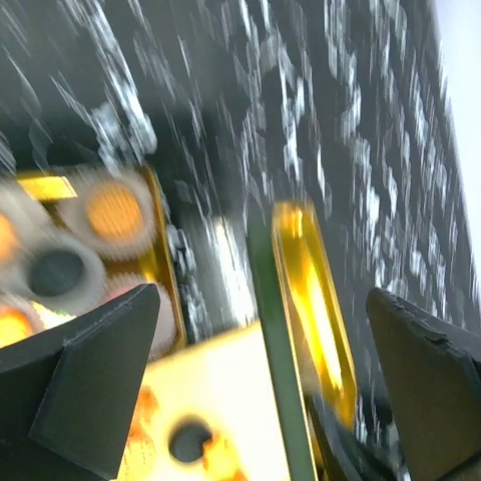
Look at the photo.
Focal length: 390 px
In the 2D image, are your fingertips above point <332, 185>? Nope.
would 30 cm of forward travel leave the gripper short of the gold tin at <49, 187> Nope.
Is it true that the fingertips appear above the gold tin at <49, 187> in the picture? Nope.
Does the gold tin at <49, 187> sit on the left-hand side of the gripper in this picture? Yep.
